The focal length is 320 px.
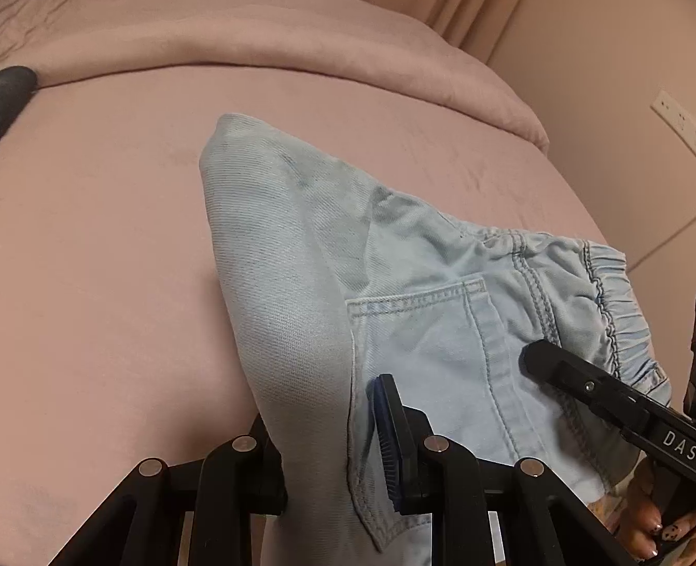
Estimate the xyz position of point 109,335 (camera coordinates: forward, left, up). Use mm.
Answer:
(159, 148, -30)

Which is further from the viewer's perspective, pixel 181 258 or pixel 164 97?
pixel 164 97

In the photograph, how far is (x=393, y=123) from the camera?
0.454 m

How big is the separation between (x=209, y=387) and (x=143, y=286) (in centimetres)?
8.5

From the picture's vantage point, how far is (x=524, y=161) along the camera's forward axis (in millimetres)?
611

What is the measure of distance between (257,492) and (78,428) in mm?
149

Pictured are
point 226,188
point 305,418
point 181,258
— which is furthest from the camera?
point 181,258

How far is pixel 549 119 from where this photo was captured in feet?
3.458

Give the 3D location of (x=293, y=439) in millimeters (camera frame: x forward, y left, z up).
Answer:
(78, 15, -41)

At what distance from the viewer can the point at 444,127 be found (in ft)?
1.726

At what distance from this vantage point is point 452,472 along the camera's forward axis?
0.061 metres

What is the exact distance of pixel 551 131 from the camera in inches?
41.61

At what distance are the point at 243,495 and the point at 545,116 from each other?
5.073 feet

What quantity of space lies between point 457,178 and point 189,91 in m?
0.396

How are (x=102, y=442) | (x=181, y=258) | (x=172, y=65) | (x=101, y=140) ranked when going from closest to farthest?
(x=102, y=442) → (x=181, y=258) → (x=101, y=140) → (x=172, y=65)

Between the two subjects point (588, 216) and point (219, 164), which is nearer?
point (219, 164)

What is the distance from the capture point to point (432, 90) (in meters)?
0.577

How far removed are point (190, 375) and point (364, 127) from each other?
37.9 cm

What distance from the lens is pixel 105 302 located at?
16.9cm

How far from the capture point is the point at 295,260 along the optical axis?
0.096 meters

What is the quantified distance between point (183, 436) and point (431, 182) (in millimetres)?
366

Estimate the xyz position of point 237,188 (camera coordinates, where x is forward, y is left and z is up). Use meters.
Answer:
(0.102, 0.037, 0.033)

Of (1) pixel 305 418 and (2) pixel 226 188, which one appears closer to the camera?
(1) pixel 305 418
